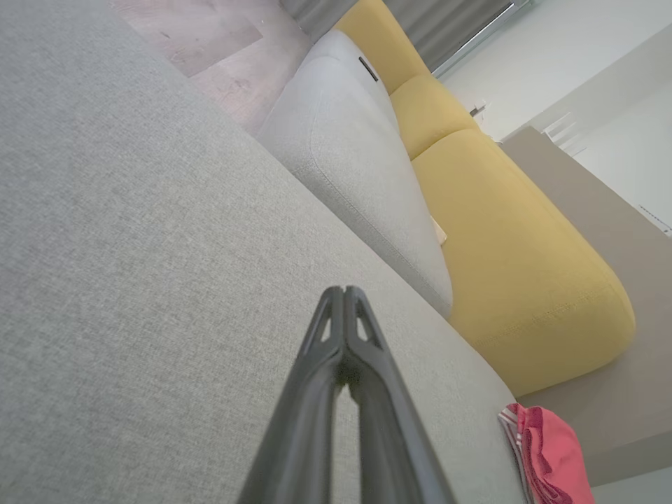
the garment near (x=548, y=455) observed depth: 16 in
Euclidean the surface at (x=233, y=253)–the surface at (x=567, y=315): 31 in
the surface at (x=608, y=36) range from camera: 69 in
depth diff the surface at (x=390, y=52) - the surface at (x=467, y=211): 55 in
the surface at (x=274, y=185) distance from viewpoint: 14 in
